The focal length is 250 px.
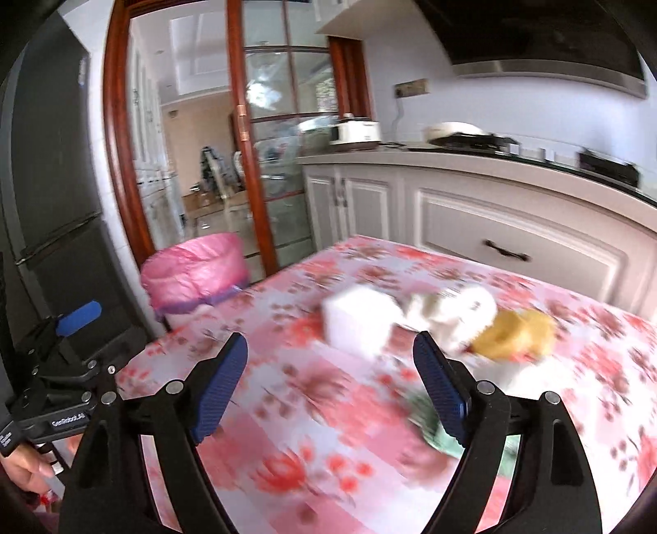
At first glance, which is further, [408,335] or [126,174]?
[126,174]

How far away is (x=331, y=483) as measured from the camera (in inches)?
6.16

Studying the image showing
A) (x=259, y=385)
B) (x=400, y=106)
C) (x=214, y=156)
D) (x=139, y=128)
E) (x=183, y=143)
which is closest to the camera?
(x=259, y=385)

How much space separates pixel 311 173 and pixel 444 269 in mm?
1011

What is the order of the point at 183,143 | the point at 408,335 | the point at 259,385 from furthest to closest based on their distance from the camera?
the point at 183,143 → the point at 408,335 → the point at 259,385

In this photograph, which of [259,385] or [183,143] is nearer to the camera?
[259,385]

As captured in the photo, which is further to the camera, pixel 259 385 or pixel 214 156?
pixel 214 156

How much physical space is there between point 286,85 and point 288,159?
49.3 centimetres

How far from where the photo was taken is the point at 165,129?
3880mm

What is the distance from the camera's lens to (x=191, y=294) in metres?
0.405

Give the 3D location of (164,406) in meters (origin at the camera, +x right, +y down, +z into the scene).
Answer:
(-0.054, 0.043, 0.060)

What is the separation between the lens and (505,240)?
488 mm

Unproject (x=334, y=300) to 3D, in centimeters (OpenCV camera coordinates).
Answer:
(0.4, 3.2, 27.8)

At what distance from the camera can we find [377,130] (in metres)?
1.235

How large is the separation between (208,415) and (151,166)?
2480 millimetres

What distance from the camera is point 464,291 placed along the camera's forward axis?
0.799ft

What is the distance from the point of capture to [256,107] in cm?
120.9

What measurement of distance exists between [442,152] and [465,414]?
69.5cm

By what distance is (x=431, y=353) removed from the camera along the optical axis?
9.4cm

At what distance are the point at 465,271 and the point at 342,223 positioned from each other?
786 millimetres

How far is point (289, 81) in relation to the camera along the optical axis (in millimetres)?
1225

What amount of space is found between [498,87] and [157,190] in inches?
102.98

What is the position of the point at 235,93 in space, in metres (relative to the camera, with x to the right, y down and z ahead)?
(-0.529, -0.980, 1.074)
